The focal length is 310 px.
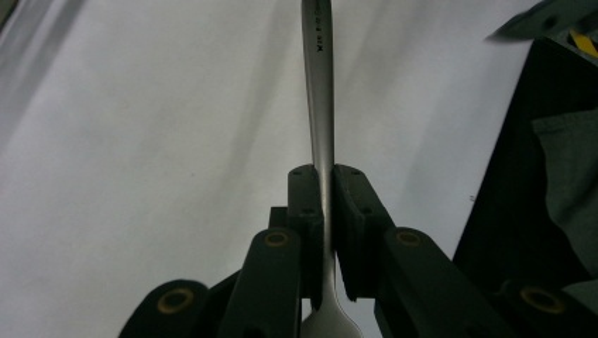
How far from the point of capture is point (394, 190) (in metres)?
0.165

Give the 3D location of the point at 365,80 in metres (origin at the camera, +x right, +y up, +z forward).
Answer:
(0.036, 0.048, 0.167)

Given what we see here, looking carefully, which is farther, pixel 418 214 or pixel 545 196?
pixel 545 196

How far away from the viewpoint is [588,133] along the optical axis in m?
0.232

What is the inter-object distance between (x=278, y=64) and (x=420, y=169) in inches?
3.77

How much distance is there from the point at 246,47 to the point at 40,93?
0.101 metres

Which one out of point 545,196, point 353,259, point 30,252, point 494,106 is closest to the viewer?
point 353,259

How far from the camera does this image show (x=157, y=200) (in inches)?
5.86

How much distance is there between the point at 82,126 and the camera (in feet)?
0.481

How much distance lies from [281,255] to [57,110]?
0.485 feet

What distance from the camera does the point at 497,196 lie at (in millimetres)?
226

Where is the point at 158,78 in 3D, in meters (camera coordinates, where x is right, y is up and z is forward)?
(-0.070, 0.046, 0.153)

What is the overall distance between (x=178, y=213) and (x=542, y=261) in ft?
0.837

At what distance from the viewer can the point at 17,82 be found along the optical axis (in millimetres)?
144

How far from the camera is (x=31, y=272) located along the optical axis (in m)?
0.140

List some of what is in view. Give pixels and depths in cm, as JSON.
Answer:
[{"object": "metal fork", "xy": [320, 92], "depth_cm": 9.5}]

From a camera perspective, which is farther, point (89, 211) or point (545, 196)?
point (545, 196)

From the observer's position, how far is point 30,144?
0.143 m
